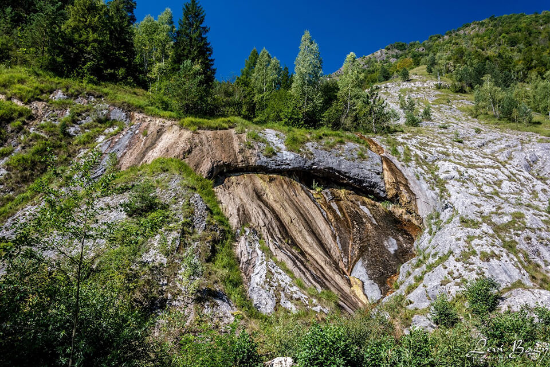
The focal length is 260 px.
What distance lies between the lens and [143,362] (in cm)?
648

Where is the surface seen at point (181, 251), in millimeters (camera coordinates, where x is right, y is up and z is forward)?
(-4092, -2984, 11508)

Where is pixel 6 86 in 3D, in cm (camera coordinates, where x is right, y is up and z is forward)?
(-1729, 624, 1683)

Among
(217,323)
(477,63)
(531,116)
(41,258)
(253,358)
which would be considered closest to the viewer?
(41,258)

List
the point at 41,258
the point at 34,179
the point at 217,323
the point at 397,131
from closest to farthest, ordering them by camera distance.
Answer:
1. the point at 41,258
2. the point at 217,323
3. the point at 34,179
4. the point at 397,131

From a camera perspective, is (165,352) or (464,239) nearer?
(165,352)

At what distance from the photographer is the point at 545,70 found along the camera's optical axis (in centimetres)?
7388

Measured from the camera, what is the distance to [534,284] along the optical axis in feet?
38.1

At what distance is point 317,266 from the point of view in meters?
14.6

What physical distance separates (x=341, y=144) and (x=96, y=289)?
17.5 meters

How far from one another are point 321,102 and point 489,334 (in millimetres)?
22062

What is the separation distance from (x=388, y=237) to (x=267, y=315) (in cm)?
1032

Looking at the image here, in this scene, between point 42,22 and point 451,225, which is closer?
point 451,225

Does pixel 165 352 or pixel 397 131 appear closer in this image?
pixel 165 352

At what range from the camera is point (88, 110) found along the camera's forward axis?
17844 millimetres

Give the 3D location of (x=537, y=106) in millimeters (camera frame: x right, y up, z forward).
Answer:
(47271, 13794, 47219)

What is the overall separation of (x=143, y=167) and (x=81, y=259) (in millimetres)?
10726

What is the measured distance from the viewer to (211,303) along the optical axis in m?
10.3

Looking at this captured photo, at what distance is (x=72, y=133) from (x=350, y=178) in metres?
18.7

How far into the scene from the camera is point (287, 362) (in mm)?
7297

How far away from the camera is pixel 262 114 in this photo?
84.9 ft

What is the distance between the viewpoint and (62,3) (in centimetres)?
3272

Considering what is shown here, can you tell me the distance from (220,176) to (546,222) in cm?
1902
